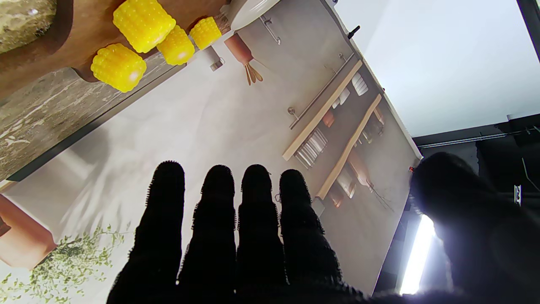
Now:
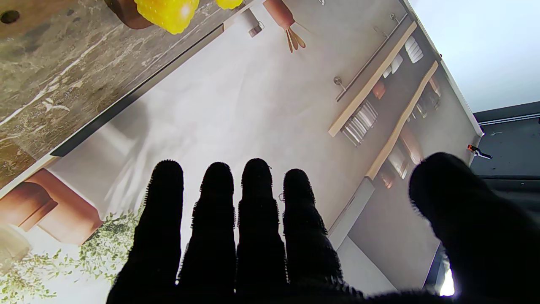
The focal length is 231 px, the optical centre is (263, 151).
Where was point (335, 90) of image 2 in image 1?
[289, 119]
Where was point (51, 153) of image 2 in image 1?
[7, 178]
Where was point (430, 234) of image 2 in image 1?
[376, 248]
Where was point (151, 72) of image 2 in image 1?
[112, 104]
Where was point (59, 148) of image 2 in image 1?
[16, 173]
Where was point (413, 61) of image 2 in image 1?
[359, 93]
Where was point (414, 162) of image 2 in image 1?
[361, 183]
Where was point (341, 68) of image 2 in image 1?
[295, 99]
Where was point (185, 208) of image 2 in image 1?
hidden
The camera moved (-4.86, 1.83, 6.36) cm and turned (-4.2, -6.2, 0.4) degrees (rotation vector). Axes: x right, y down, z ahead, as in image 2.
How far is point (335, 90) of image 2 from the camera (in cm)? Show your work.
Same point in image 1: (289, 119)
Lens distortion: small
Corrected for the turn = (289, 119) rotated by (4.2, 6.2, -0.4) degrees = (315, 100)
Shift in x = 315 - 335 = -20 px
Pixels from centre = 315 - 263 = 52 px
Depth = (focal length * move right - pixels from centre * move ahead) / shift = (231 * (-4.86) - 52 * 6.36) / (-20) = (-1122.66 - 330.72) / (-20) = -1453.38 / (-20) = 72.7 cm
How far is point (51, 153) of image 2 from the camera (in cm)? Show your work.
Same point in image 1: (7, 178)
Lens distortion: too large to triangulate
Depth ~ 41.7 cm
